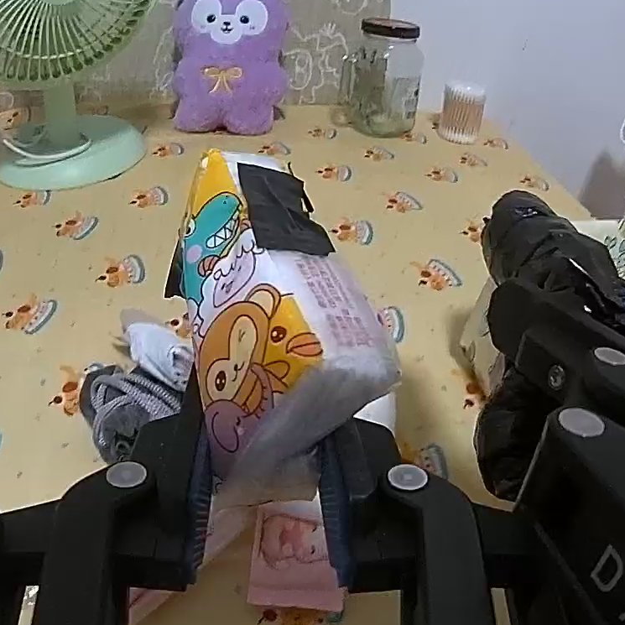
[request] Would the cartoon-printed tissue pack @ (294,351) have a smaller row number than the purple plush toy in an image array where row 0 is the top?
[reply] No
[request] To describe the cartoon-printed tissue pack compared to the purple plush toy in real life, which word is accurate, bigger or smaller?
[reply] Smaller
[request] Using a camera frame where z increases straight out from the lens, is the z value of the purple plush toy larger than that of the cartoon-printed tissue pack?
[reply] Yes
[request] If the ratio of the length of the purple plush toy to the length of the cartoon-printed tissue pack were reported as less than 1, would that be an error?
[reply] Yes
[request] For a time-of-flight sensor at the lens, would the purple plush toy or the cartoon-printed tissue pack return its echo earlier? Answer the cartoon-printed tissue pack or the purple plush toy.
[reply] The cartoon-printed tissue pack
